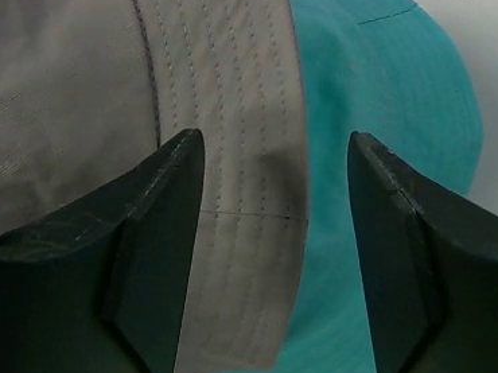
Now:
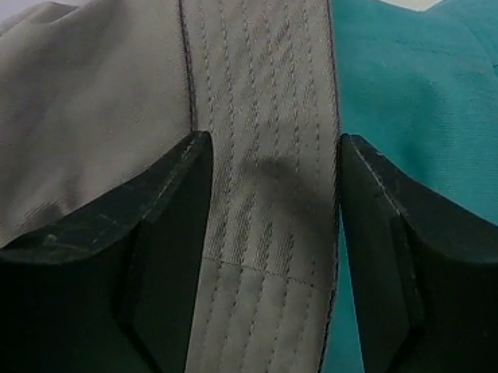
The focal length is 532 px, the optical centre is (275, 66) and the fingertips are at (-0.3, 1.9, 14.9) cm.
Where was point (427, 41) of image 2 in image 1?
[313, 5]
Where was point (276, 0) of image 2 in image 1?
out of view
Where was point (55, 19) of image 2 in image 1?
out of view
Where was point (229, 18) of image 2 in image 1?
out of view
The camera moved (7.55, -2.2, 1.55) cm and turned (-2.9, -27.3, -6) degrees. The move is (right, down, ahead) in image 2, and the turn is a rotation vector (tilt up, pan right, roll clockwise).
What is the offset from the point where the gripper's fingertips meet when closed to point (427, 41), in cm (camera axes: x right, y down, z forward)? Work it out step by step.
In image 1: (313, 5)
Lens distortion: small
Corrected for the turn = (313, 5) rotated by (2.9, 27.3, 6) degrees = (610, -16)
Disparity in x = 610 - 427 = 183 px
Pixels from centre = 610 - 275 = 335 px
Depth = (focal length · move right - pixels from centre · move ahead) / disparity = (532 · 7.55 - 335 · 1.55) / 183 = (4016.6 - 519.25) / 183 = 3497.35 / 183 = 19.1 cm
Right of the camera = (x - centre x) · depth / focal length = (427 - 275) · 19.1 / 532 = 5.5 cm
Down from the camera = (y - centre y) · depth / focal length = (41 - 66) · 19.1 / 532 = -0.9 cm
From the fingertips = (right, down, depth) - fingertips = (5.5, -0.9, 19.1) - (-0.3, 1.9, 14.9) = (5.8, -2.8, 4.2) cm
Between the fingers? no
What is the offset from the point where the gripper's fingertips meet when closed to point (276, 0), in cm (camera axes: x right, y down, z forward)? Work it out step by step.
In image 1: out of view, so can't triangulate
Depth ≈ 16.1 cm
Right of the camera = (x - centre x) · depth / focal length = (276 - 275) · 16.1 / 532 = 0.0 cm
Down from the camera = (y - centre y) · depth / focal length = (0 - 66) · 16.1 / 532 = -2.0 cm
From the fingertips = (right, down, depth) - fingertips = (0.0, -2.0, 16.1) - (-0.3, 1.9, 14.9) = (0.3, -3.9, 1.2) cm
Between the fingers? no
